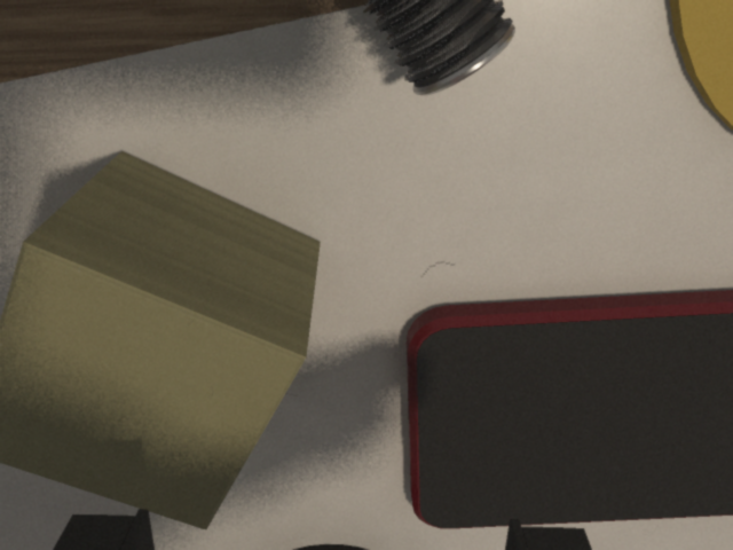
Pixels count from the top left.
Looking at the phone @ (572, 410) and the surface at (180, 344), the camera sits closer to the surface at (180, 344).
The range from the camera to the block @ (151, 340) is 9.7 centimeters.
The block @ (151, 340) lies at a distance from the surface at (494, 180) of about 7.6 centimeters.
